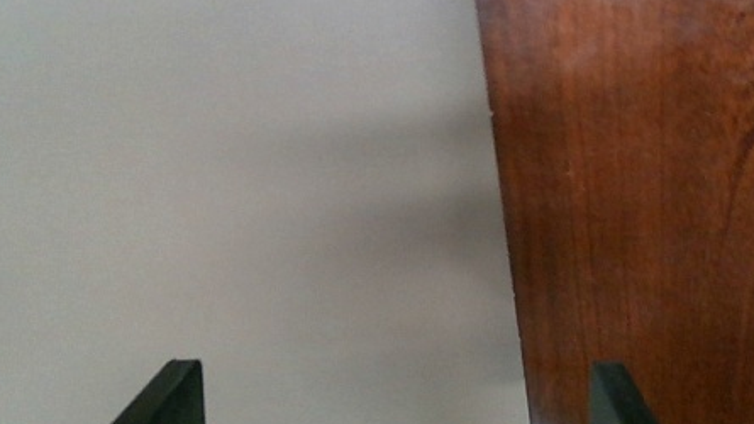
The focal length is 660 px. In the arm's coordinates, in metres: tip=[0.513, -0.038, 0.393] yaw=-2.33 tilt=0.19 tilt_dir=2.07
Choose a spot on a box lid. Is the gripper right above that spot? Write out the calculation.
Box lid: at (737, 141)
Going straight down, the gripper lands at: (454, 76)
Error right in the image ≈ 0.155 m
Error up in the image ≈ 0.004 m
Image right, in the arm's axes = (cos(yaw), sin(yaw)) = (cos(-2.33), sin(-2.33)) = (-0.688, -0.725)
Image up, in the arm's axes = (-sin(yaw), cos(yaw)) = (0.725, -0.688)
Move = error right × image right + error up × image up = 0.155 × (-0.688, -0.725) + 0.004 × (0.725, -0.688) = (-0.104, -0.115) m
New position = tip + move = (0.513, -0.038) + (-0.104, -0.115) = (0.409, -0.153) m
Distance to move = √((-0.104)² + (-0.115)²) = 0.155 m
Lined up (within 0.02 m)? 0.155 ≥ 0.02, so no
